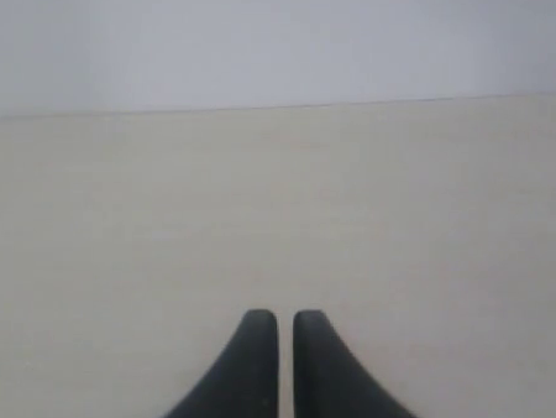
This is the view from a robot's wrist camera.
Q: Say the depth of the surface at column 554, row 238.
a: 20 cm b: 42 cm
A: b
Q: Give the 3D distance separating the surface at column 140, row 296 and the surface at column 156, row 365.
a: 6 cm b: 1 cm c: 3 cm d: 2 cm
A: a
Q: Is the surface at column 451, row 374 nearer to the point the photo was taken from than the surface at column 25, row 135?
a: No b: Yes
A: b
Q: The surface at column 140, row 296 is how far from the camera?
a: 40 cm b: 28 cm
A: a
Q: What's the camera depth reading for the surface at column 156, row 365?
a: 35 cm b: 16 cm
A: a
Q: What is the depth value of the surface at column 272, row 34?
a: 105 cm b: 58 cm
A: b
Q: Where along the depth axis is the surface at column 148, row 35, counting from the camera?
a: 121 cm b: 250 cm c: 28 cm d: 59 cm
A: d
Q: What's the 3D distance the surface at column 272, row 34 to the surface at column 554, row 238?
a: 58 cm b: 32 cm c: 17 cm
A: b
